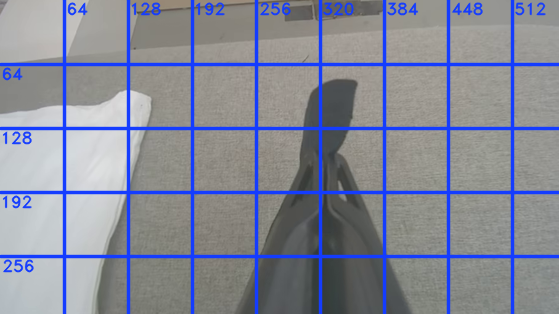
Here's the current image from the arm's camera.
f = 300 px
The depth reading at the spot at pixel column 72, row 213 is 0.227 meters.
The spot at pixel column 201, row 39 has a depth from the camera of 0.752 meters.
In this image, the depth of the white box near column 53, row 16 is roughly 0.661 meters.
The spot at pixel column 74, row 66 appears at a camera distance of 0.308 meters.
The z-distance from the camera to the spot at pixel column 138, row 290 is 0.204 meters.
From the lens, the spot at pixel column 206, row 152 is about 0.234 meters away.
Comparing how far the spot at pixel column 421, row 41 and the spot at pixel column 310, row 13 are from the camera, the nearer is the spot at pixel column 421, row 41.
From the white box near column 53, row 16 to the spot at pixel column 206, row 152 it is 0.672 meters.
